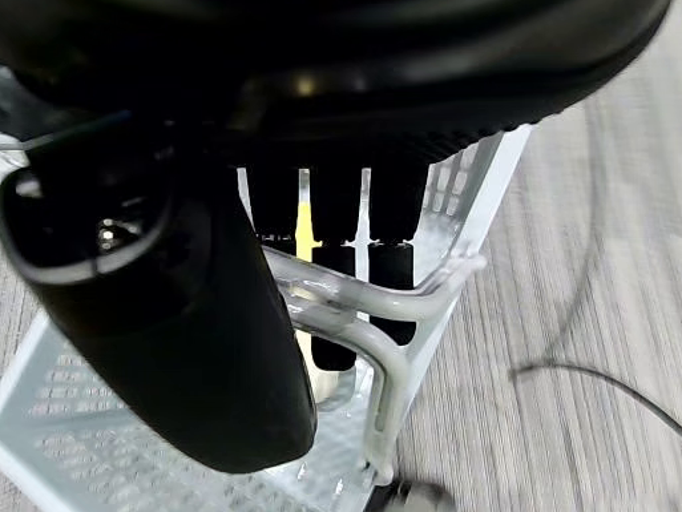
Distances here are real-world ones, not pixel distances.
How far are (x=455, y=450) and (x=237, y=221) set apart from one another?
59.2cm

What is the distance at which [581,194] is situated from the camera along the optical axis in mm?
729

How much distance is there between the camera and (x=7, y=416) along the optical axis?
25.0cm

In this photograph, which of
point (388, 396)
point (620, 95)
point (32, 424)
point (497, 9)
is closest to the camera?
point (497, 9)

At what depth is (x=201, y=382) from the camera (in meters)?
0.073

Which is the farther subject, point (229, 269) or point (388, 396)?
point (388, 396)

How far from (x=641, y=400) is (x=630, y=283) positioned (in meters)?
0.181

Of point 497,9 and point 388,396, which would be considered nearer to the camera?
point 497,9

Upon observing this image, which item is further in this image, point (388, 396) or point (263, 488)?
point (263, 488)

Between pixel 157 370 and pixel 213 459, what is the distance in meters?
0.040

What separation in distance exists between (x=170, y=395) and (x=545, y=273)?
697 millimetres

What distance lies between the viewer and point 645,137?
0.779m

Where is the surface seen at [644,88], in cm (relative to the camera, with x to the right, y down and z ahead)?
(55.7, -30.6, 82.0)

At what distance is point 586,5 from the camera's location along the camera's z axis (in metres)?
0.053

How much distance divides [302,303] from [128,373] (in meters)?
0.050

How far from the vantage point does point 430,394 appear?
0.587 metres

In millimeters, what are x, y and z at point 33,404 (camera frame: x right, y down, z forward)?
(-222, 107, 264)

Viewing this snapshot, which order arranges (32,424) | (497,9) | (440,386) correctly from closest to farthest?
(497,9) → (32,424) → (440,386)

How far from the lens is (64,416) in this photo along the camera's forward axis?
0.897ft

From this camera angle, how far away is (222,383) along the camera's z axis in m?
0.076

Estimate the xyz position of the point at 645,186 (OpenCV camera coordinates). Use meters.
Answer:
(0.515, -0.114, 0.742)

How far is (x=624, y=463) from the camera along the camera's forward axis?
22.33 inches

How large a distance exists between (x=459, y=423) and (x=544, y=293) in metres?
0.249
